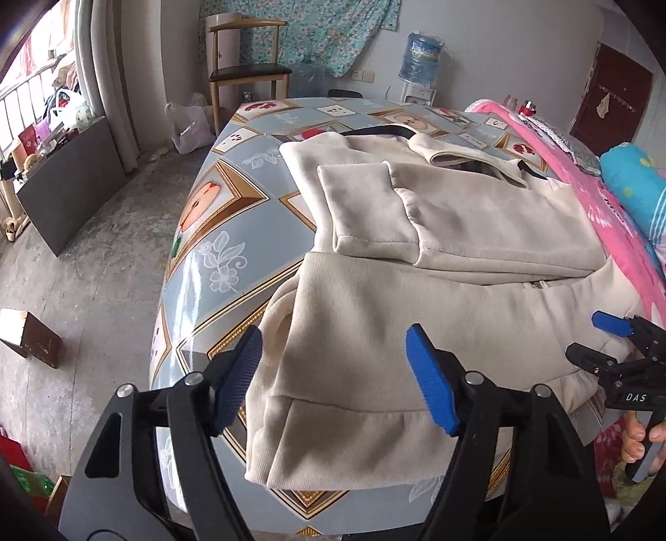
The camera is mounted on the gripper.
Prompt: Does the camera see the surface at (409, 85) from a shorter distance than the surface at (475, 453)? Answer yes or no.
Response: No

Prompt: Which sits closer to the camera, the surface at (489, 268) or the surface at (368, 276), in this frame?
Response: Comparing the surface at (489, 268) with the surface at (368, 276), the nearer to the camera is the surface at (368, 276).

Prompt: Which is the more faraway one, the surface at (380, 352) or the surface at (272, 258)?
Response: Between the surface at (272, 258) and the surface at (380, 352), the one that lies farther from the camera is the surface at (272, 258).

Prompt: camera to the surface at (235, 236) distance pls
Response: By my estimate, the surface at (235, 236) is 19.7cm from the camera.

